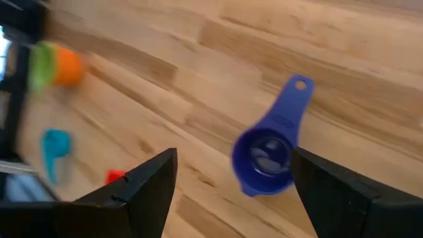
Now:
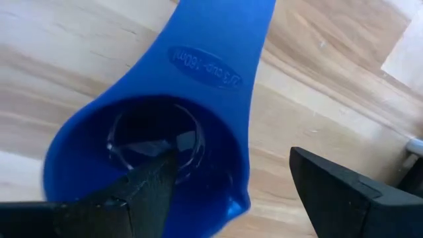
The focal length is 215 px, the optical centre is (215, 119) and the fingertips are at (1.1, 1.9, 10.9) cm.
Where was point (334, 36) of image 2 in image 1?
[371, 108]
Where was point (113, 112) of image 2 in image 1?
[252, 137]
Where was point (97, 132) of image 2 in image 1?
[248, 144]
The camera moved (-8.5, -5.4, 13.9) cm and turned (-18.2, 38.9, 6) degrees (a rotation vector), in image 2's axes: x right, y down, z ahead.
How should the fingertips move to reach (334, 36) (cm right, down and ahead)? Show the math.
Match in image 1: (371, 108)
Lens distortion: small
Without the rotation = (371, 108) rotated by (18.2, -38.9, -6) degrees = (202, 36)
Shift in x = 202 - 334 = -132 px
Pixels from centre = 202 - 215 = -13 px
Depth = (focal length × move right - pixels from centre × move ahead) / shift = (215 × (-8.5) - (-13) × 13.9) / (-132) = (-1827.5 - (-180.7)) / (-132) = -1646.8 / (-132) = 12.5 cm
Right of the camera = (x - centre x) × depth / focal length = (334 - 215) × 12.5 / 215 = 6.9 cm
Down from the camera = (y - centre y) × depth / focal length = (36 - 119) × 12.5 / 215 = -4.8 cm
Offset = (right, down, depth) - fingertips = (6.9, -4.8, 12.5) - (1.1, 1.9, 10.9) = (5.8, -6.7, 1.6) cm
Would closing now pinch that exact spot? no
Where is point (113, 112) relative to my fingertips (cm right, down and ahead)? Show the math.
Match in image 1: (252, 137)
Lens distortion: small
Without the rotation = (252, 137) rotated by (18.2, -38.9, -6) degrees = (91, 67)
Shift in y = 67 - 112 = -45 px
Pixels from centre = 67 - 119 = -52 px
Depth = (focal length × move down - pixels from centre × move ahead) / shift = (215 × (-5.4) - (-52) × 13.9) / (-45) = (-1161 - (-722.8)) / (-45) = -438.2 / (-45) = 9.7 cm
Right of the camera = (x - centre x) × depth / focal length = (113 - 215) × 9.7 / 215 = -4.6 cm
Down from the camera = (y - centre y) × depth / focal length = (112 - 119) × 9.7 / 215 = -0.3 cm
Offset = (right, down, depth) - fingertips = (-4.6, -0.3, 9.7) - (1.1, 1.9, 10.9) = (-5.7, -2.2, -1.2) cm
Would closing now pinch that exact spot? no
